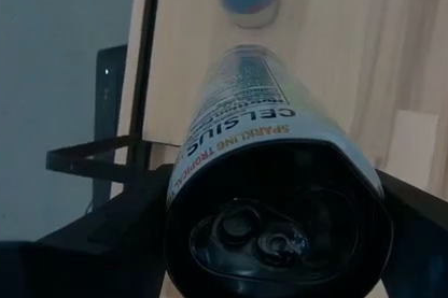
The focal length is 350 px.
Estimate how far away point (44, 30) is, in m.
1.290
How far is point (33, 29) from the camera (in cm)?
129.4
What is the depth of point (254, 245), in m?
0.083
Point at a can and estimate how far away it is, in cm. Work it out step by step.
Position in the image: (279, 230)
Edges: (170, 179), (378, 179)
Size in the image = 378 − 170 = 208 px
Actual size ≈ 5.0 cm
Distance = focal length × actual size / size in the image = 350 × 5.0 / 208 = 8.4 cm
